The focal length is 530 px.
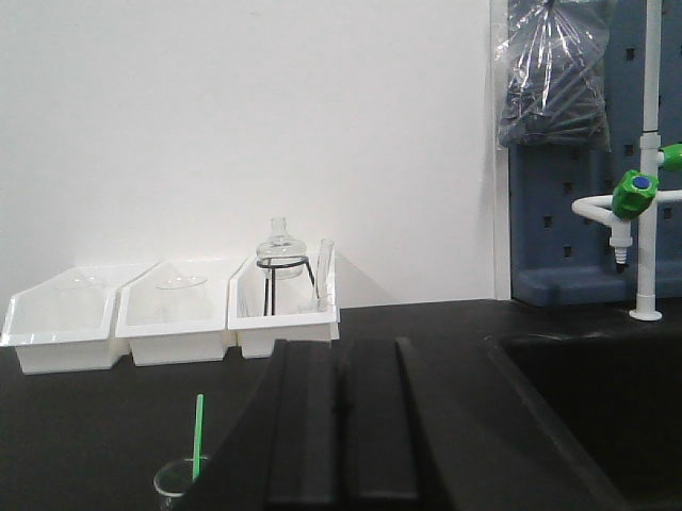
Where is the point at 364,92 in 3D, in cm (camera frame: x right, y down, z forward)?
(4.1, -25.4, 90.5)

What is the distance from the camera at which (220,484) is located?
0.070 metres

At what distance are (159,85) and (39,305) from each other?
403 millimetres

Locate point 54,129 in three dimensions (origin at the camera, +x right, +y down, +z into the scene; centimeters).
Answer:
(-49.5, -19.1, 91.9)

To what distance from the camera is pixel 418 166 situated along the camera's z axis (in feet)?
3.049

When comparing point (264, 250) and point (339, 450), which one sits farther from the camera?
point (264, 250)

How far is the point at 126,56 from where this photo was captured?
0.895m

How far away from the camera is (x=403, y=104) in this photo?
90.9 cm

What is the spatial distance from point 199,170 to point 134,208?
0.447ft

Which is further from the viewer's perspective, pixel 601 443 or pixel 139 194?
pixel 139 194

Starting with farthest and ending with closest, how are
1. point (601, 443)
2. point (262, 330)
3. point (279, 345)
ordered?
1. point (601, 443)
2. point (262, 330)
3. point (279, 345)

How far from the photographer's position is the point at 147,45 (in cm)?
89.2

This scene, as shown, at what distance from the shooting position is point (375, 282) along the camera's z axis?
38.20 inches

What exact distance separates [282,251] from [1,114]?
22.29 inches

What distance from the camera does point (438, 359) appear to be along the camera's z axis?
0.721 m

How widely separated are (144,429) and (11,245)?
57.0 cm

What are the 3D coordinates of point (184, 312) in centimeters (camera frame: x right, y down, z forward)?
(-23.0, 10.8, 77.7)

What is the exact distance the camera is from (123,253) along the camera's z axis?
0.960 meters

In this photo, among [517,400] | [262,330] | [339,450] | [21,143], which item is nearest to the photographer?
[339,450]

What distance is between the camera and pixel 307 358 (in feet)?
0.339

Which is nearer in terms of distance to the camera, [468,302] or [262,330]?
[262,330]

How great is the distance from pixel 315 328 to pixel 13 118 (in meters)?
0.648

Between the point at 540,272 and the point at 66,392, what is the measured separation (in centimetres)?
75.3
